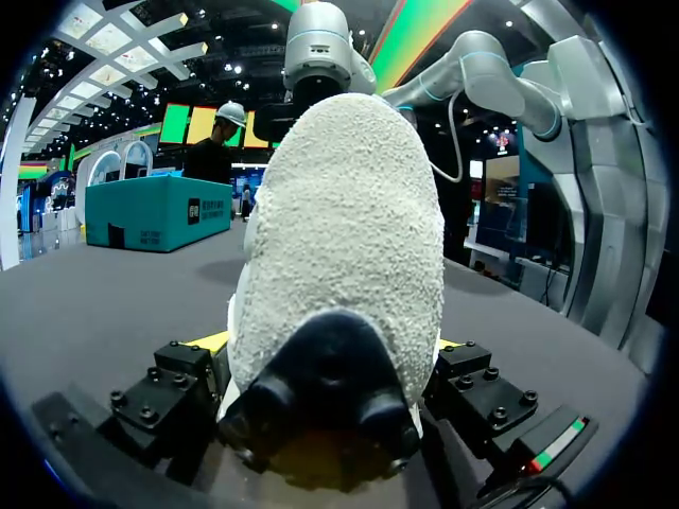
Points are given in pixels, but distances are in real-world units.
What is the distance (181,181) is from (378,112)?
422 millimetres

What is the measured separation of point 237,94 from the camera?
429.0cm

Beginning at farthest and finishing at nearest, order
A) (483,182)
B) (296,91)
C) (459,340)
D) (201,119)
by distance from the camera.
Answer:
1. (201,119)
2. (483,182)
3. (296,91)
4. (459,340)

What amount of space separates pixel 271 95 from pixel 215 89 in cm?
152.8

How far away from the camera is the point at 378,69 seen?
3.096 m

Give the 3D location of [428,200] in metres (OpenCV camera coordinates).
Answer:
(0.029, -0.016, 0.063)

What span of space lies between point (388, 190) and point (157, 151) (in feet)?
22.335

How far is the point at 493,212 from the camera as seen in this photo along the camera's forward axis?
3163 mm

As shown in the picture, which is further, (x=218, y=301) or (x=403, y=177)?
(x=218, y=301)

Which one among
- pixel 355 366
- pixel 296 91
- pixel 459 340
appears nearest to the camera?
pixel 355 366

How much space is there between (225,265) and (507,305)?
406mm

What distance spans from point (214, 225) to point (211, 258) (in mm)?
248

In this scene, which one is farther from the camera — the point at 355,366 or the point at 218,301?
the point at 218,301

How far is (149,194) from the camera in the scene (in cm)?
29.4

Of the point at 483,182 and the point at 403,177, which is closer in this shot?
the point at 403,177

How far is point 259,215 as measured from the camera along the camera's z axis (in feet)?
0.201

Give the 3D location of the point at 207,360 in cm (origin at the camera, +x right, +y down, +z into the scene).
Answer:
(-4.6, 3.9, 6.7)

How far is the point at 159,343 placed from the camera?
0.113m

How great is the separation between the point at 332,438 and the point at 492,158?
15.707ft

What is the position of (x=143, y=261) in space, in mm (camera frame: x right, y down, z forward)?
(-303, 12, 266)

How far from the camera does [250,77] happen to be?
4040 mm

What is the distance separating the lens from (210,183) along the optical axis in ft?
1.569

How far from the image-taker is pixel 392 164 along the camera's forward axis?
62 mm
